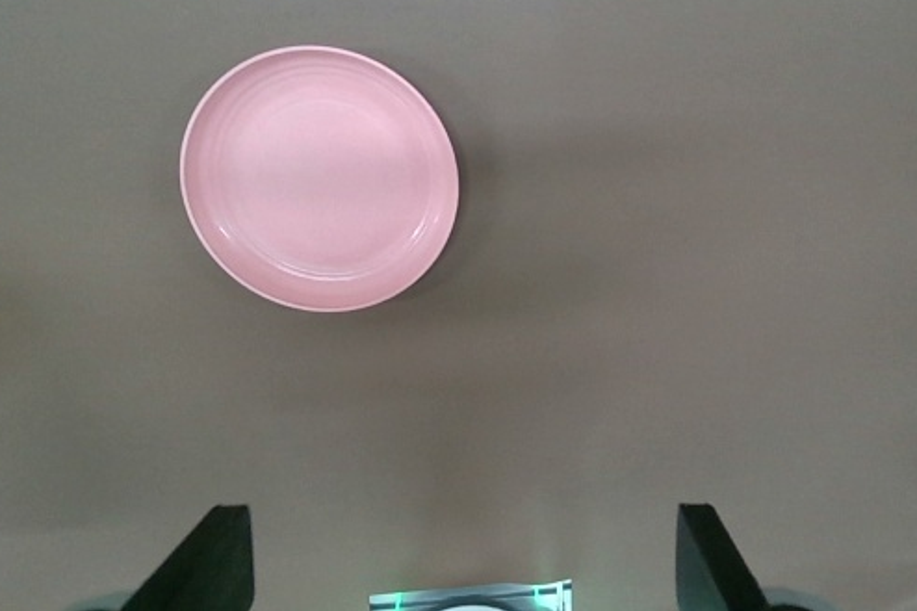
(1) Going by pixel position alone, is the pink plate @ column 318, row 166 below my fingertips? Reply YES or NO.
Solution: NO
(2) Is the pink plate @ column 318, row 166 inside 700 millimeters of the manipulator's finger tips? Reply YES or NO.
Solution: YES
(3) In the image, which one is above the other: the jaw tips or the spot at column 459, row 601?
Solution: the jaw tips
